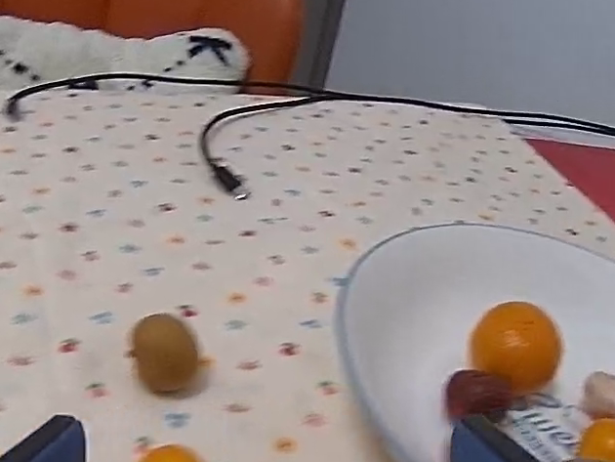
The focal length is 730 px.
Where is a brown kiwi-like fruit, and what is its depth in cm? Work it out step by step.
Pixel: (162, 341)
Edges: (155, 313), (175, 392)
Size in the image = sqrt((175 - 155)^2 + (392 - 313)^2) = 81 px
Real size: about 2.9 cm
Distance from the camera = focal length * real size / size in the image = 730 * 2.9 / 81 = 26.1 cm
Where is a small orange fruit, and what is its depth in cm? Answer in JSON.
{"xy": [514, 341], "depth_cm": 27.0}
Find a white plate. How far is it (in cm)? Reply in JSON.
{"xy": [417, 292], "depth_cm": 30.5}
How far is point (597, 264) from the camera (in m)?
0.336
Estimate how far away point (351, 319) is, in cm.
26.0
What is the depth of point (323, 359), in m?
0.296
